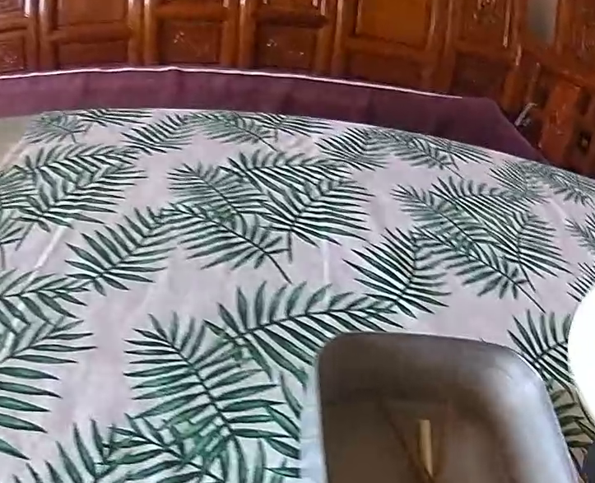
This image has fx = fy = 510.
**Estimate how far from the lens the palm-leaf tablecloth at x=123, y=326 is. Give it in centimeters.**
29.1 centimeters from the camera.

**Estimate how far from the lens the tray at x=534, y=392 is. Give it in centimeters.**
23.1 centimeters from the camera.

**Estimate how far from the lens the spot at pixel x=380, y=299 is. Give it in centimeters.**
34.6 centimeters from the camera.

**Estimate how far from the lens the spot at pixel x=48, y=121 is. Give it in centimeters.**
54.2 centimeters from the camera.

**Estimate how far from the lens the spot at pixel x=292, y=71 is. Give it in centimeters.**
117.9 centimeters from the camera.

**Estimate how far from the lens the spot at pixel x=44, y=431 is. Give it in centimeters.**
22.2 centimeters from the camera.

